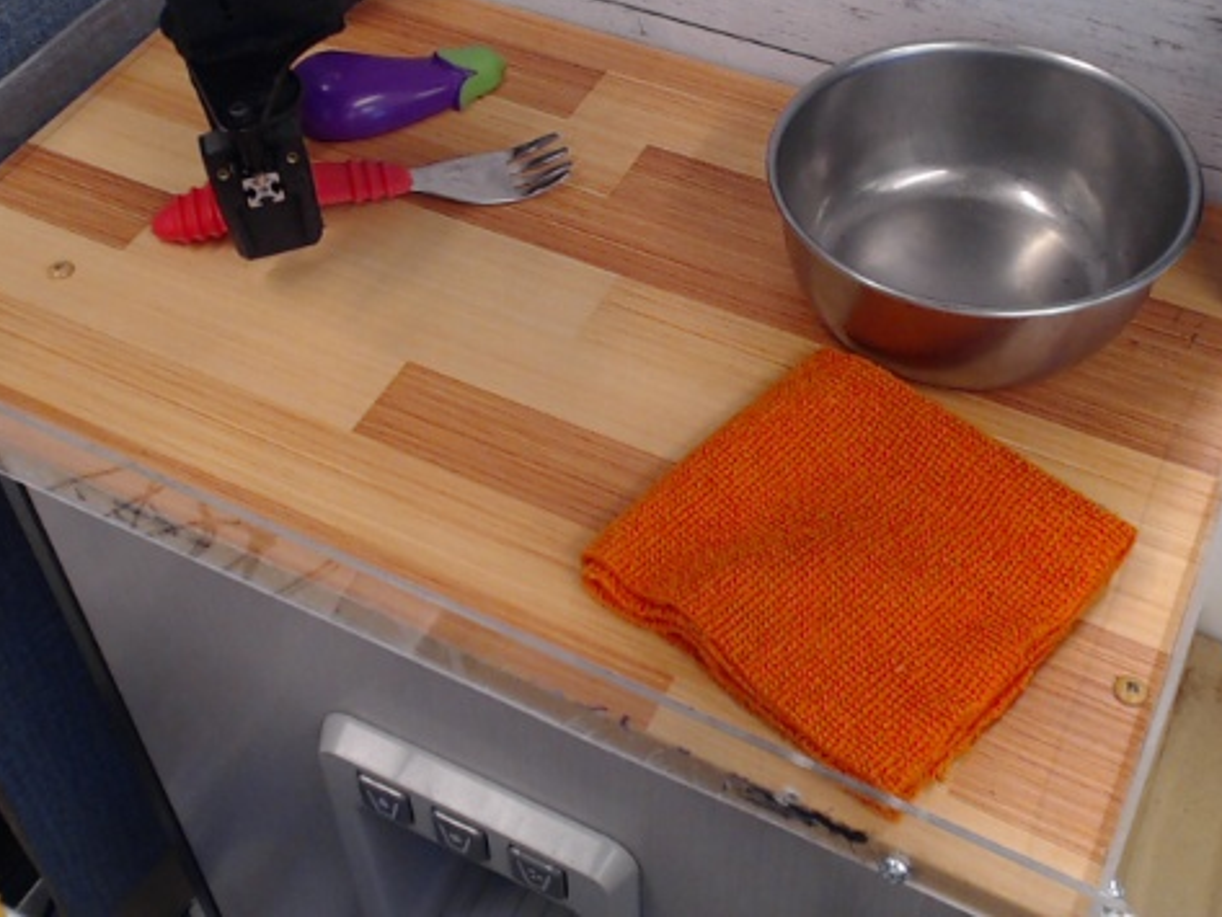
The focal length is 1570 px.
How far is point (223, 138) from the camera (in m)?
0.447
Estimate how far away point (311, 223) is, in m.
0.476
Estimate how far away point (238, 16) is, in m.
0.445
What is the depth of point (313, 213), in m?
0.472
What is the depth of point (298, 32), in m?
0.454
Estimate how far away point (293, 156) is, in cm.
45.1
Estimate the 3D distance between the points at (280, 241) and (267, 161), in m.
0.045
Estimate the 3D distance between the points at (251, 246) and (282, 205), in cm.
1.6
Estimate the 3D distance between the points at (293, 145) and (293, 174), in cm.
1.1
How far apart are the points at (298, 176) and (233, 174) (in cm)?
1.9
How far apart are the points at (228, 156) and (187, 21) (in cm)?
3.9
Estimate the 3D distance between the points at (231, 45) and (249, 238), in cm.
5.9
